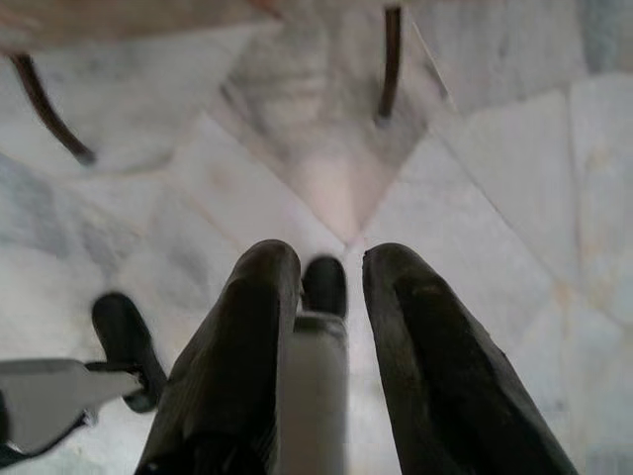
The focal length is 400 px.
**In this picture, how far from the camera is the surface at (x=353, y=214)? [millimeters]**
642 mm

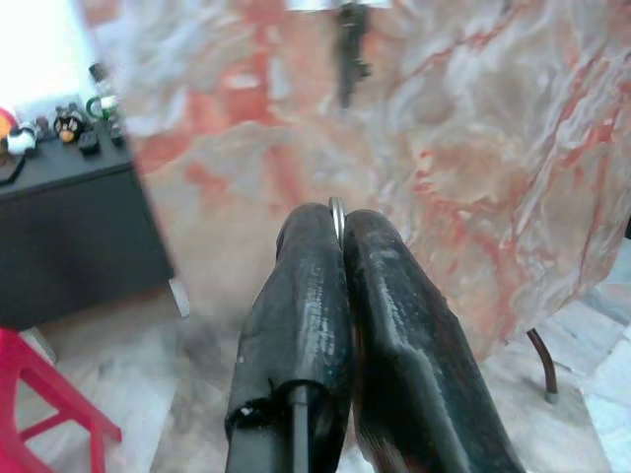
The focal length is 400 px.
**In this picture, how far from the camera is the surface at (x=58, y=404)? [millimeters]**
789 mm

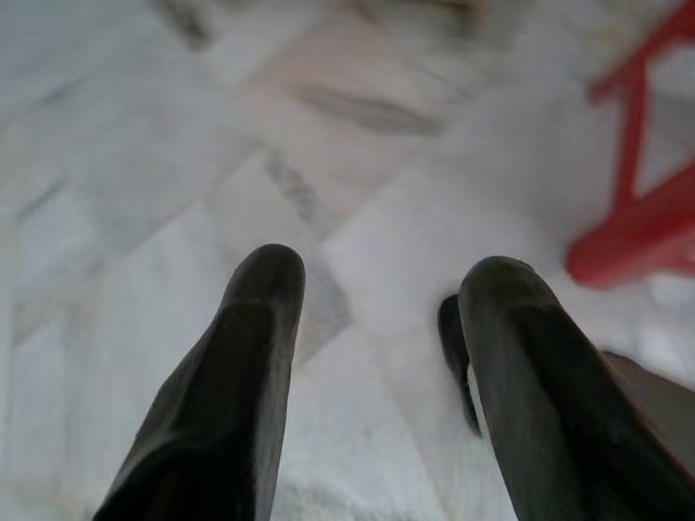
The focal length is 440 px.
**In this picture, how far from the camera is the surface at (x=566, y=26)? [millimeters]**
838 mm

